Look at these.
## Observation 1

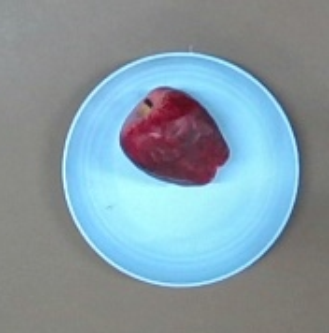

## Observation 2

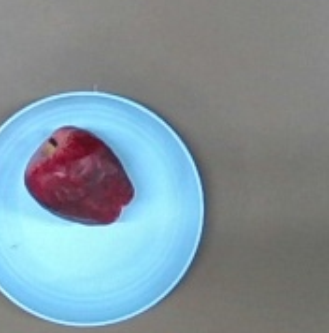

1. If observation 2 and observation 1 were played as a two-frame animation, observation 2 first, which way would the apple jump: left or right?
Right.
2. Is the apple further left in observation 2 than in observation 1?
Yes.
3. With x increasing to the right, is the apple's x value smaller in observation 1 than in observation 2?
No.
